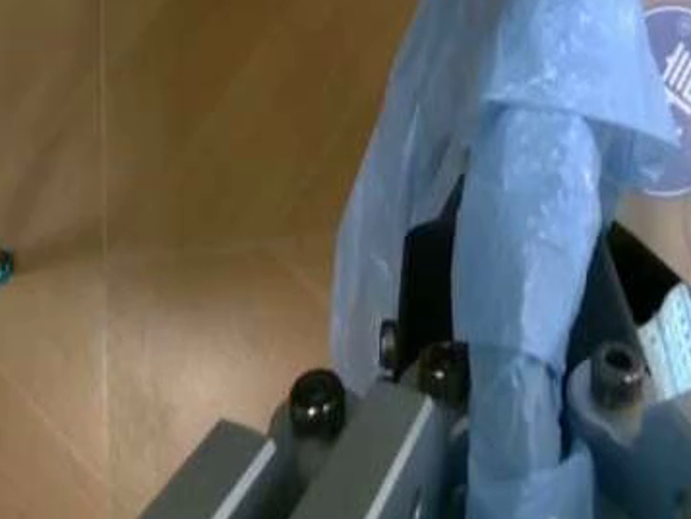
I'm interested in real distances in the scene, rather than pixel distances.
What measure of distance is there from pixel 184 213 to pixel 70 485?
0.262 metres

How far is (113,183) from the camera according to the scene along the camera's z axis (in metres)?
0.831

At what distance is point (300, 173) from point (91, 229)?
0.840ft

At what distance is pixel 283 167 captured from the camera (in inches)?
32.94

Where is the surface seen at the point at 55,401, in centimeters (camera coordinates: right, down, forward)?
(-33.0, 12.1, 79.3)

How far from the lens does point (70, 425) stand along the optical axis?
0.790 meters

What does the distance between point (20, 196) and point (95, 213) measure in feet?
0.293

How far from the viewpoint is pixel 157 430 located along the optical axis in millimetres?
789

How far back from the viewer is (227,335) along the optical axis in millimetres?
805

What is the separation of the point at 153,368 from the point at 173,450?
0.076 m

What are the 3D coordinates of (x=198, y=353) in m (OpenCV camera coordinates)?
(-0.173, 0.084, 0.802)

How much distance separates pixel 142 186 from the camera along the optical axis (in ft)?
2.726

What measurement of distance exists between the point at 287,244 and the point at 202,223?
10.7 cm

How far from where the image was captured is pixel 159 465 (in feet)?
2.574

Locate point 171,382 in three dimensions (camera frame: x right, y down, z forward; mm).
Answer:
(-203, 108, 797)

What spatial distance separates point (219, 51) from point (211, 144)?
0.320ft

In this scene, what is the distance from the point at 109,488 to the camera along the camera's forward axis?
2.559 ft

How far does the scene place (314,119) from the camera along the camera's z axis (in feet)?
2.778
